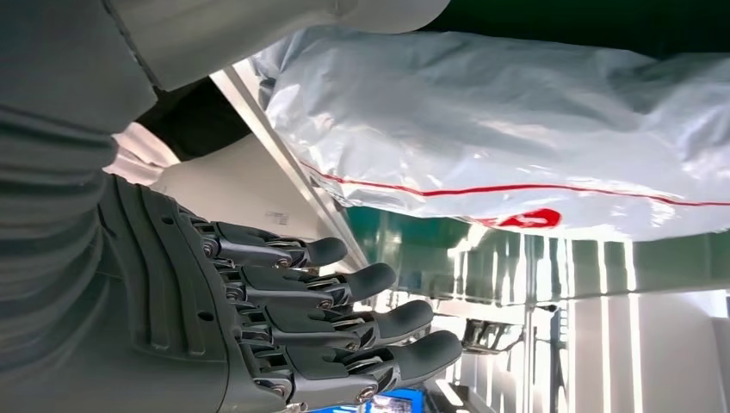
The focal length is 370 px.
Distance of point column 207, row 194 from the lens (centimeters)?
About 99.8 centimeters.

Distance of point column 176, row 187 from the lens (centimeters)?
About 100.3 centimeters.

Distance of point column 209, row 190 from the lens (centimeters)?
About 100.0 centimeters.

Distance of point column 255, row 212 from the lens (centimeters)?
About 98.1 centimeters.

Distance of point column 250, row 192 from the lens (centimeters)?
About 99.0 centimeters.

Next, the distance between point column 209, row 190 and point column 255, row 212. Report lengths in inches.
About 5.7 inches.

